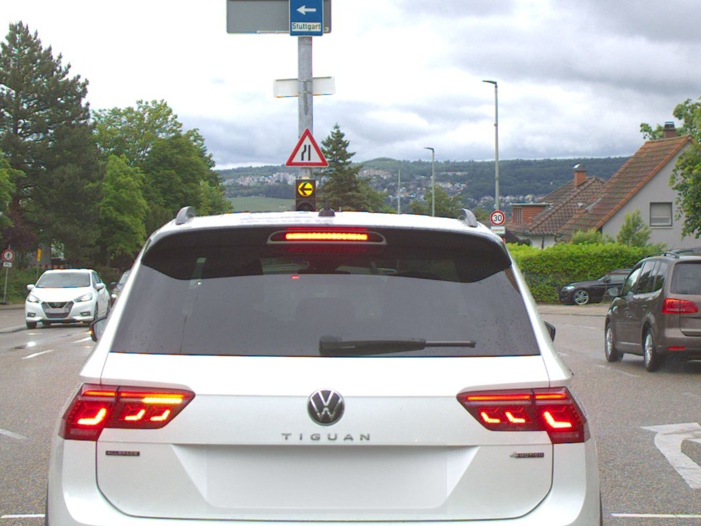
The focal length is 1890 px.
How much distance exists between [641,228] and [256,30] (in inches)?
1675

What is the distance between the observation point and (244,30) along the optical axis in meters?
36.0

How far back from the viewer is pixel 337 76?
1416 inches

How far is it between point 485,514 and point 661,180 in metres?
75.4

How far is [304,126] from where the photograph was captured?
1403 inches

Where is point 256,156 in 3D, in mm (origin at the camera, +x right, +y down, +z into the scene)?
(-1761, -1986, 35588)

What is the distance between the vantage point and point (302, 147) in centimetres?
3555

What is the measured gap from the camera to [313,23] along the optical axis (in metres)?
35.6

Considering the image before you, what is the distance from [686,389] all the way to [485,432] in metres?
17.1

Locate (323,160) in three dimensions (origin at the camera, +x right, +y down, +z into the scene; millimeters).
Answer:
(-509, -1926, 35702)

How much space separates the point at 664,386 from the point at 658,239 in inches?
2151

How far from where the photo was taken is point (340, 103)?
35.7m

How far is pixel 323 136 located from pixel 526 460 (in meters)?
30.2

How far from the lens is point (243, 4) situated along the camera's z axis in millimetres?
35920

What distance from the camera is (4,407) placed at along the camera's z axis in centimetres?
1940

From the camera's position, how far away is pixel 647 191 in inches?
3140

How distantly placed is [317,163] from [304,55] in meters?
2.03

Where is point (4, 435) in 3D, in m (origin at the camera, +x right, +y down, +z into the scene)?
(-3.05, 1.51, 16.63)
